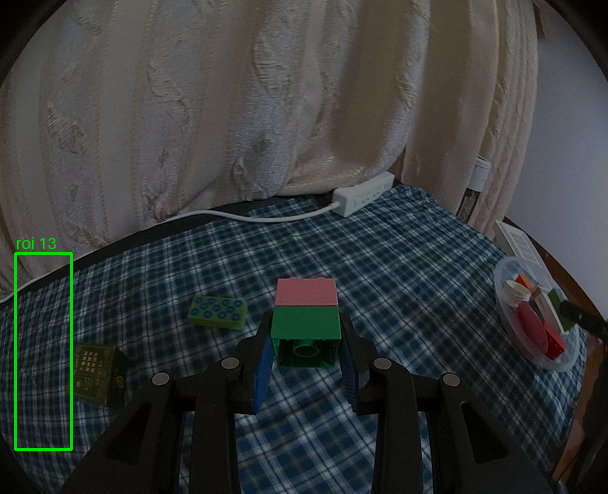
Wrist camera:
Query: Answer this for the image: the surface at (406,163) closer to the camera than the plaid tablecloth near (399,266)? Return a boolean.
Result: false
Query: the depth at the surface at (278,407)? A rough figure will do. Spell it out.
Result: seven inches
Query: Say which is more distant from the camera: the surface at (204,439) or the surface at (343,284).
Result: the surface at (343,284)
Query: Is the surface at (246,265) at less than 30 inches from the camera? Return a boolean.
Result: true
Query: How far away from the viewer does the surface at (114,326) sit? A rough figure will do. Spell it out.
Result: eight inches
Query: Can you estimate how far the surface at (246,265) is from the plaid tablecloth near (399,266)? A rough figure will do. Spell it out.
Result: eight inches
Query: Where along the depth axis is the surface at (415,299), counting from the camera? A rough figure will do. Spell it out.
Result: eleven inches
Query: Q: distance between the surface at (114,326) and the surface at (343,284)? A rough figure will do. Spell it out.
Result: twelve inches
